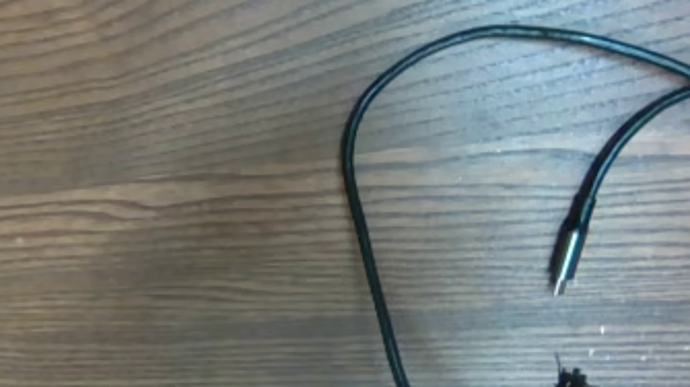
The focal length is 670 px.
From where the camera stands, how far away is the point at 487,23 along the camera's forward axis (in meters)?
0.293

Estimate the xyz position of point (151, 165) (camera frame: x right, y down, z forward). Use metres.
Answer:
(-0.093, -0.013, 0.310)

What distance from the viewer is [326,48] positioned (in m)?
0.299

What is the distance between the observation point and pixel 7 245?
320 mm

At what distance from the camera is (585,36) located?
290 mm

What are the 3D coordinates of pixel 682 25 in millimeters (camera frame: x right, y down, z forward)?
(133, -67, 288)

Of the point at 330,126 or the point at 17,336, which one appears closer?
the point at 330,126

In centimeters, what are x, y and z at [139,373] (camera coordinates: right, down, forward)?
(-10.2, 8.9, 32.2)

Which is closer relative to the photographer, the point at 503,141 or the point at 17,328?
the point at 503,141

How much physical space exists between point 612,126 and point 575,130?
14mm

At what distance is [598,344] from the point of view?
30.5 cm

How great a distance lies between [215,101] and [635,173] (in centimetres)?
18.2

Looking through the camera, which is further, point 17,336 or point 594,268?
point 17,336

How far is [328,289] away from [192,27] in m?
0.136

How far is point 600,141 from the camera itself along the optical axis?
29.5 cm

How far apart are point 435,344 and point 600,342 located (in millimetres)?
68

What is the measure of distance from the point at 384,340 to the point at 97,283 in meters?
0.141

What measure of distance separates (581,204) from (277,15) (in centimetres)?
15.4

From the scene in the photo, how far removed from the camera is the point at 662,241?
298 millimetres

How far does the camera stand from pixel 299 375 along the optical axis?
0.316 m

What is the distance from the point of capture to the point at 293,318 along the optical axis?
31.3cm
